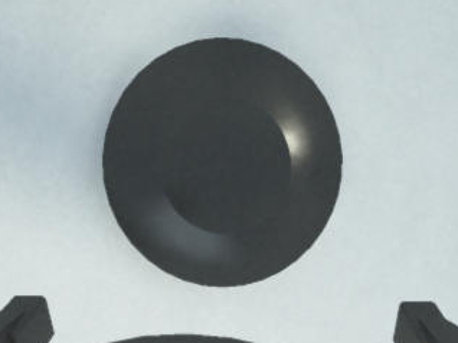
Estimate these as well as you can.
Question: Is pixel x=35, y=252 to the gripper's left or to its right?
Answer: left

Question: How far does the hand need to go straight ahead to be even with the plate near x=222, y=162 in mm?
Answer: 230 mm

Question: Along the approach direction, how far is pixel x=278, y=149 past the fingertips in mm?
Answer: 249 mm

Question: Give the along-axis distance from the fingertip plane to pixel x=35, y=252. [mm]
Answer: 169 mm

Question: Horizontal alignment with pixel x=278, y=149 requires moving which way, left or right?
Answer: right

